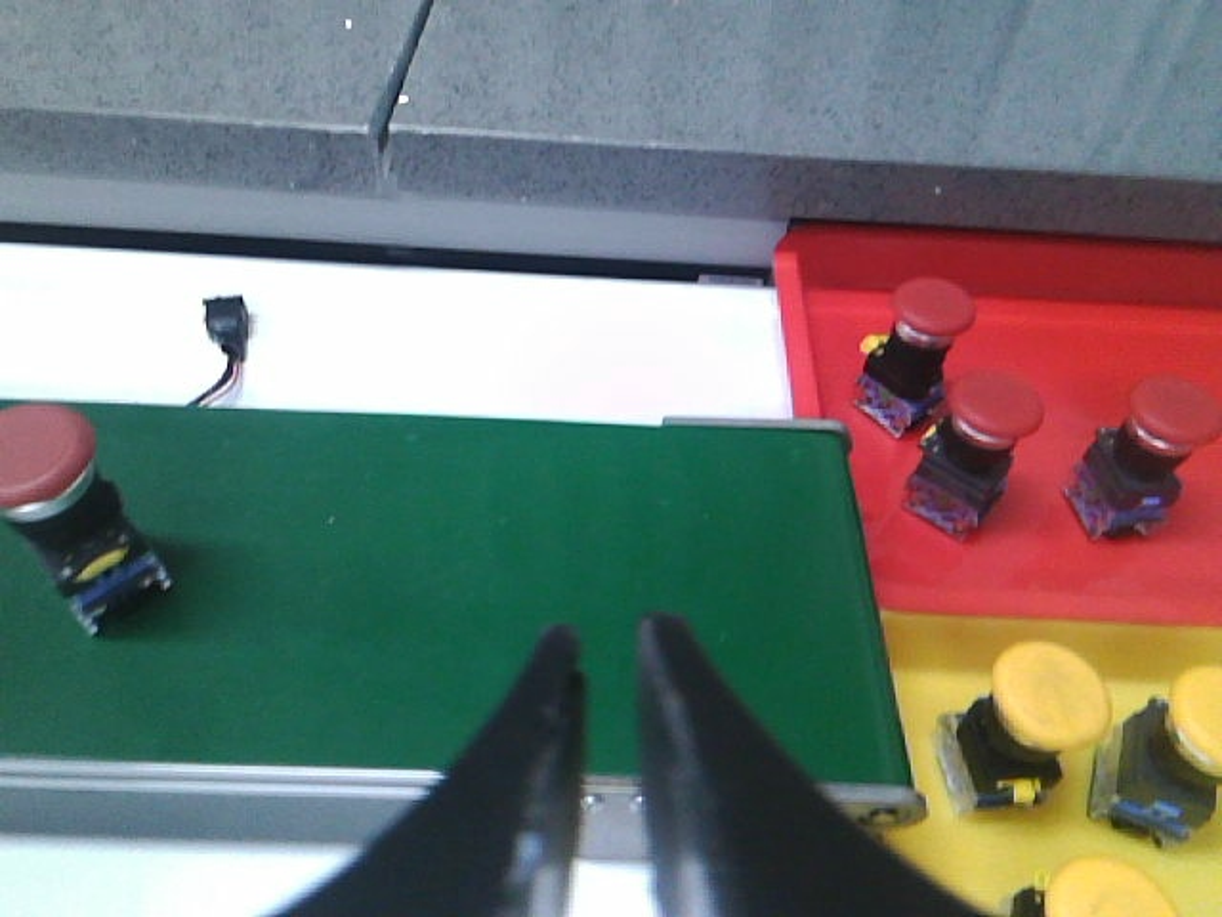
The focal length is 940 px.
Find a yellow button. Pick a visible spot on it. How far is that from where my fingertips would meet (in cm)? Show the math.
Where the fingertips would meet: pixel (628, 694), depth: about 11.7 cm
Yellow button: pixel (1051, 696), depth: about 30.5 cm
Ahead = object depth - fingertip depth = 30.5 - 11.7 = 18.8 cm
Right of the fingertips: about 14.1 cm
Down from the fingertips: about 5.2 cm
Straight-line distance = sqrt(ahead^2 + right^2 + down^2) = sqrt(18.8^2 + 14.1^2 + 5.2^2) = 24.1 cm
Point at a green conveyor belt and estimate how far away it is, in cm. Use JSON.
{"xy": [371, 564], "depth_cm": 33.9}
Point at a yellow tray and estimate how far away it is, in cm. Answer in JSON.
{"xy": [986, 854], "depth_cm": 34.4}
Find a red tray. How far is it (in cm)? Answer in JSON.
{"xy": [1089, 316], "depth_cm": 54.0}
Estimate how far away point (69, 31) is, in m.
0.528
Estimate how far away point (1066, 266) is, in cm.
52.6
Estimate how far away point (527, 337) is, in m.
0.518
